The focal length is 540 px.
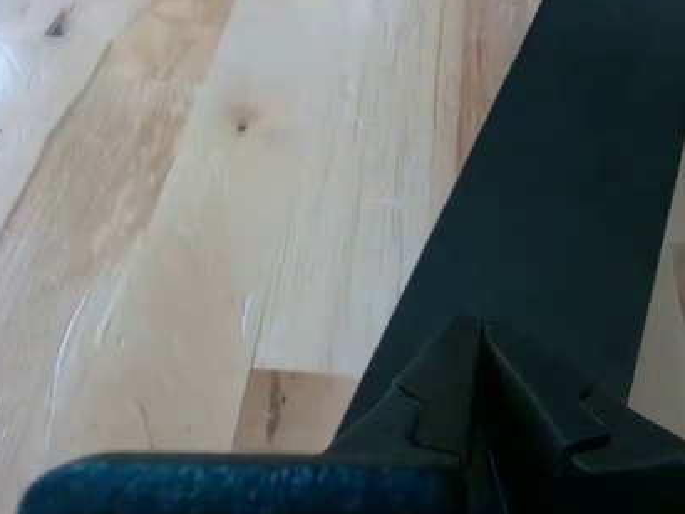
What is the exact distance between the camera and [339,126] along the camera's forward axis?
18.7cm

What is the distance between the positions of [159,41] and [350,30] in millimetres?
71

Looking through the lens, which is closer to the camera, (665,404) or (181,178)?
(665,404)

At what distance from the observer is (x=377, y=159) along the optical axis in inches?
7.08

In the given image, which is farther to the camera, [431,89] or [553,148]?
[431,89]

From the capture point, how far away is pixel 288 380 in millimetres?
150

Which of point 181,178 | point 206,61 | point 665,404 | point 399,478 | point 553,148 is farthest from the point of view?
point 206,61

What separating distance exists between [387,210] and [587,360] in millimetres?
75

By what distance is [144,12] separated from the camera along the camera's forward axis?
0.721ft

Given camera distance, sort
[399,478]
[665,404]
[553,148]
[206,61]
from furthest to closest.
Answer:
[206,61] → [553,148] → [665,404] → [399,478]

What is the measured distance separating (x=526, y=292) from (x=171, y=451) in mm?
100

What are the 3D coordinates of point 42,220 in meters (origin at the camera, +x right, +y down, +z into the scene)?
(-0.091, -0.011, 0.180)

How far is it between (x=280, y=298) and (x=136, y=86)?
10.0 centimetres

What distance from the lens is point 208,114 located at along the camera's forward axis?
0.19 m

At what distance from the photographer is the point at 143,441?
14.7 centimetres

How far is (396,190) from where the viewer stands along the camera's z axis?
174 millimetres

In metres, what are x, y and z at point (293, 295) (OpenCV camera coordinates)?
(-0.013, 0.011, 0.161)

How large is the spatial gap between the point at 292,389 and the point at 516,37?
0.15 meters

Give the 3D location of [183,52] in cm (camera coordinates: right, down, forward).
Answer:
(-5.8, -7.6, 20.9)

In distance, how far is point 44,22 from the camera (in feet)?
0.72

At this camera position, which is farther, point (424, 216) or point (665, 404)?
point (424, 216)

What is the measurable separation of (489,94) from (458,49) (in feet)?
0.08

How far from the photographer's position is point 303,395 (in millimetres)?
148
